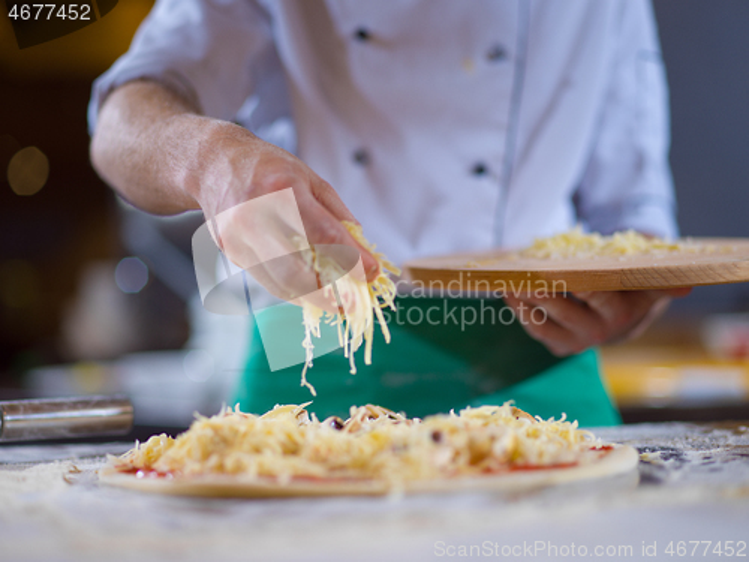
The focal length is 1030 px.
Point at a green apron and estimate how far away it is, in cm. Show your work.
Pixel: (433, 366)
Edge pixels: (247, 363), (598, 372)
Size in pixels = √((598 - 247)² + (372 - 363)²) = 351 px
True size ≈ 30.8 cm
Distance = focal length × true size / size in pixels = 1030 × 30.8 / 351 = 90.4 cm
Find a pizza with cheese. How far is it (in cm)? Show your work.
Pixel: (366, 453)
Edge pixels: (101, 471), (631, 448)
Size in pixels = √((631 - 101)² + (471 - 448)²) = 530 px
True size ≈ 31.6 cm
Distance = focal length × true size / size in pixels = 1030 × 31.6 / 530 = 61.4 cm
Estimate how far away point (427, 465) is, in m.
0.59
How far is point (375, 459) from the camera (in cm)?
60.1
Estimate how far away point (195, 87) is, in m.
0.82
